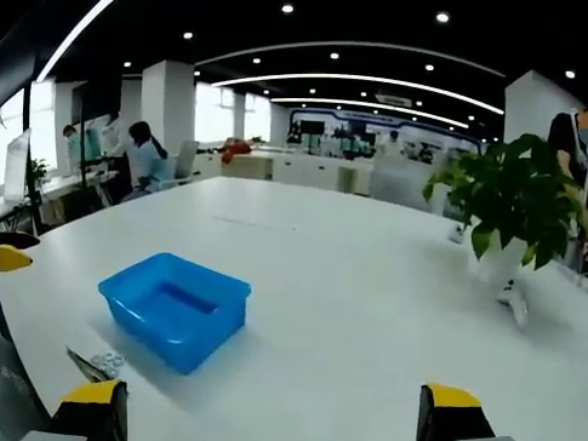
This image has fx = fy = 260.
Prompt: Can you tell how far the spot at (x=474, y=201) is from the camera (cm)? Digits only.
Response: 41.0

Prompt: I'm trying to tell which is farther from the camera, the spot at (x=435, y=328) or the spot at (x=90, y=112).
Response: spot at (x=90, y=112)

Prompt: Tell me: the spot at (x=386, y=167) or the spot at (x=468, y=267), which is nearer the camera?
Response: spot at (x=468, y=267)

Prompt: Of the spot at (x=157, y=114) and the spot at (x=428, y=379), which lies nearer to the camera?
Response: spot at (x=428, y=379)

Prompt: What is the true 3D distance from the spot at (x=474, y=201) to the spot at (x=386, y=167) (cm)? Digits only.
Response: 129.4

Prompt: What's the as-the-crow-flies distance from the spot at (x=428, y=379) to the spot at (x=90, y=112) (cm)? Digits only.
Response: 213.2

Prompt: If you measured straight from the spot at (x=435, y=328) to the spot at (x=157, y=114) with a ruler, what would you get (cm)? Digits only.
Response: 418.7

